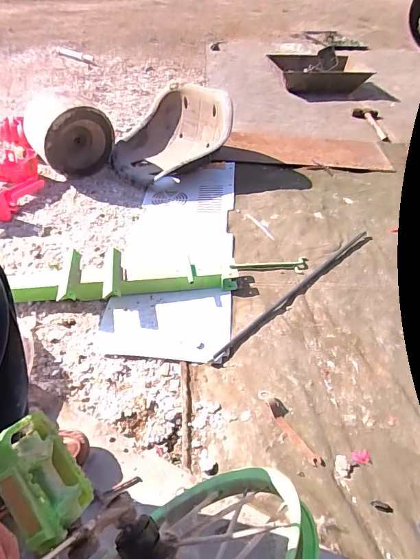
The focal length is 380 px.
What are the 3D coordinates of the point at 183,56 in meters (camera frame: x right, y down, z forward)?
(-0.153, -1.295, 2.231)

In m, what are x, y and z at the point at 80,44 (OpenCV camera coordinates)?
(-0.799, -1.453, 2.378)

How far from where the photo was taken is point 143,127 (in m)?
1.44

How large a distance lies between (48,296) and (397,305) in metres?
0.83

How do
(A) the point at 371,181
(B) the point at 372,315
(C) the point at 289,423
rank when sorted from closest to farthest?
(C) the point at 289,423, (B) the point at 372,315, (A) the point at 371,181

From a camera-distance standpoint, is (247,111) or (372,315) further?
(247,111)

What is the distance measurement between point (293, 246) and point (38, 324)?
0.67 meters

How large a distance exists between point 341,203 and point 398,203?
0.17 metres

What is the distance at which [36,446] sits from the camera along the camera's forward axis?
0.30 m

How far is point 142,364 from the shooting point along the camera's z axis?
802mm

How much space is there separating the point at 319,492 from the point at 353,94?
1.74m

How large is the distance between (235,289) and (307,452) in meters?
0.41

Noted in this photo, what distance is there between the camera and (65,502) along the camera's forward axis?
0.30m

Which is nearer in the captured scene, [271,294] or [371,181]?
[271,294]

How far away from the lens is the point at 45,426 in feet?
1.09

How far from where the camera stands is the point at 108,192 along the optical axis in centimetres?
127.6

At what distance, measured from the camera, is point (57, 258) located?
1037mm

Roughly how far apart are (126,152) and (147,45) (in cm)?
132.5

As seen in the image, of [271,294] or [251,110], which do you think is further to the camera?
[251,110]

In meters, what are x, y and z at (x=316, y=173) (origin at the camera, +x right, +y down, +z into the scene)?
(0.364, -0.364, 1.322)

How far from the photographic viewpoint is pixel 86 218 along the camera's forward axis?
1.18 metres

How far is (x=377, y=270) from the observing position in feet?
3.27

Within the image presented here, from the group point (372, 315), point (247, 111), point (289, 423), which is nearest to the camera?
point (289, 423)
